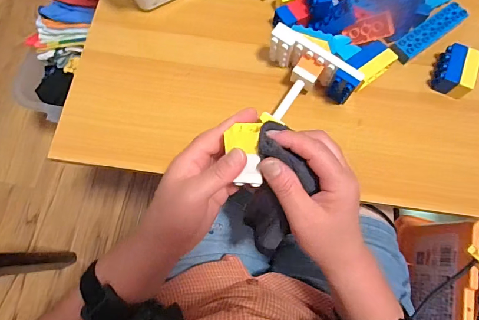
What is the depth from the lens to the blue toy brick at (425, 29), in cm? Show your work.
Edge pixels: (396, 55), (462, 8)
Real size parallel to the image plane ≈ 12.1 cm
Size in the image = √((462 − 396)² + (55 − 8)²) = 81 px
Focal length ≈ 340 px
Depth = focal length × real size / size in the image = 340 × 12.1 / 81 = 50.8 cm
